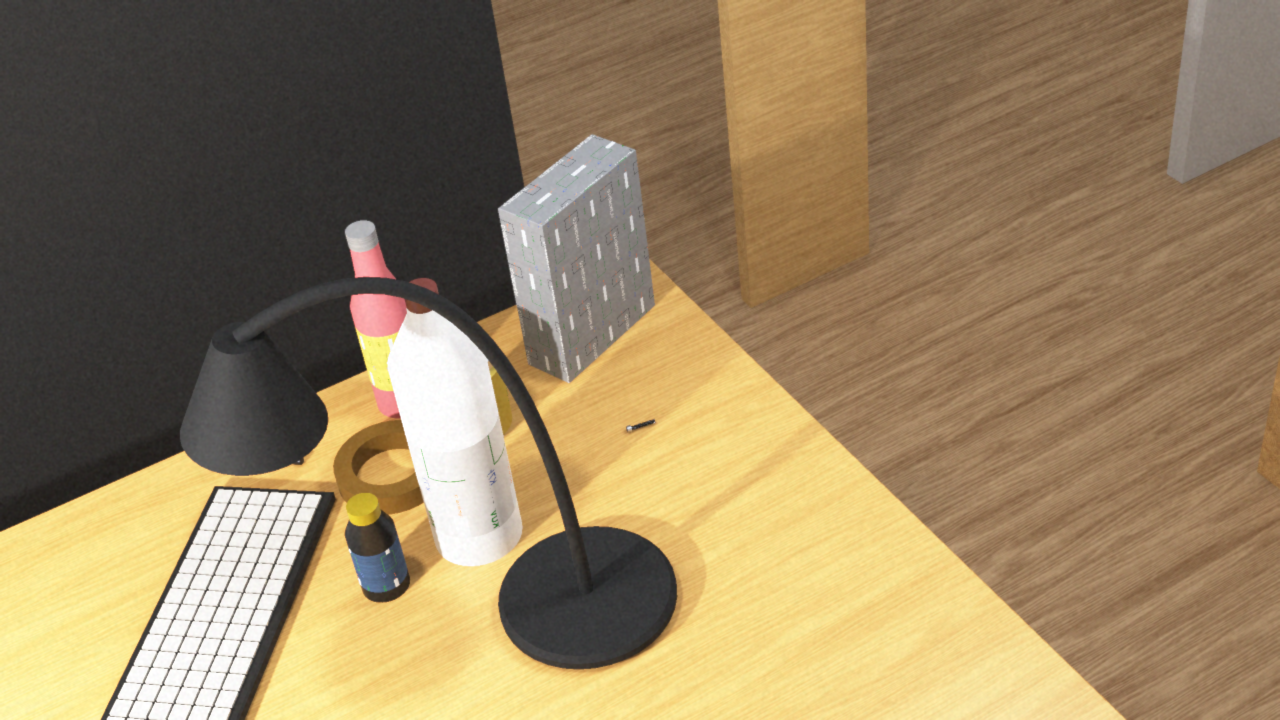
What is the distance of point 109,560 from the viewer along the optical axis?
1694 millimetres

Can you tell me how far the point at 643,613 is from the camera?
60.94 inches

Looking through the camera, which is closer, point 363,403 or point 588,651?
point 588,651

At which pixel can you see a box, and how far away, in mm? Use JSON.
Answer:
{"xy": [578, 256], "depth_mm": 1752}

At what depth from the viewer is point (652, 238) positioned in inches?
135.92

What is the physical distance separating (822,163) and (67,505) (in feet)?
5.711

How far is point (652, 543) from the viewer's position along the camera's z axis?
1.617 meters

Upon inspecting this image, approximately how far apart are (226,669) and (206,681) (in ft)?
0.067

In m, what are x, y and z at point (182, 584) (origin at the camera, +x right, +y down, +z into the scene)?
(-0.443, 0.218, 1.635)

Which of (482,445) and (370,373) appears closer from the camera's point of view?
(482,445)

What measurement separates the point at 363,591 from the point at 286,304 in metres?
0.428

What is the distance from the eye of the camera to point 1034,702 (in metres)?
1.453

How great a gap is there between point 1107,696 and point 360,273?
1.389 metres

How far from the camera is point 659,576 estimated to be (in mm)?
1580

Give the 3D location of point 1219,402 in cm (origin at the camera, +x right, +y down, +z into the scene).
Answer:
(100.8, 7.4, 293.4)

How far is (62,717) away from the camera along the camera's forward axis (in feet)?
5.081

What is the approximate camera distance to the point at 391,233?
223.9 centimetres

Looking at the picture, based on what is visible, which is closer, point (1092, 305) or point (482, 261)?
point (482, 261)
